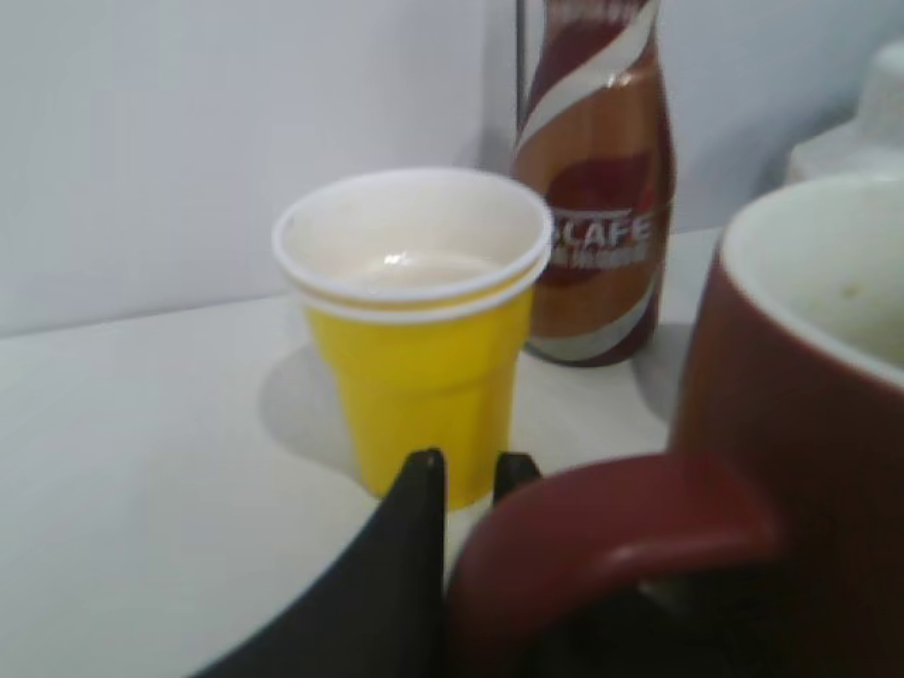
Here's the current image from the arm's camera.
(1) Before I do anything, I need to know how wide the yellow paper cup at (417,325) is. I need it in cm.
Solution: 5.7
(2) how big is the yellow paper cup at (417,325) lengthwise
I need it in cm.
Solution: 9.3
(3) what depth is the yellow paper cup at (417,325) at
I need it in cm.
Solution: 15.6
